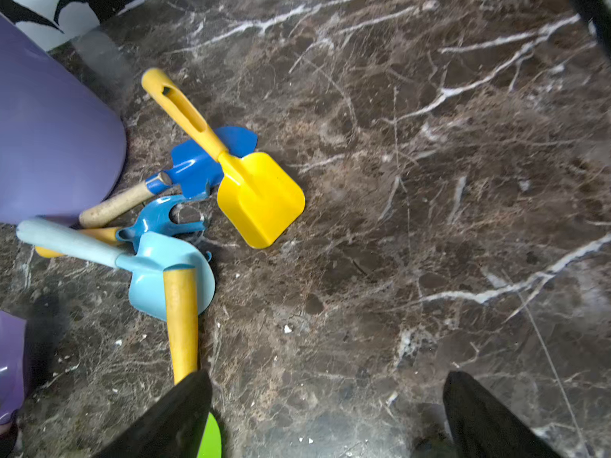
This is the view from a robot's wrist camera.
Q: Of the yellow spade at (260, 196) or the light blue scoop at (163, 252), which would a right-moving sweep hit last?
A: the yellow spade
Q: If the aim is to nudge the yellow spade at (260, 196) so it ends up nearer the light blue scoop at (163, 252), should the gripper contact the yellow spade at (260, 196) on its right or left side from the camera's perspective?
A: right
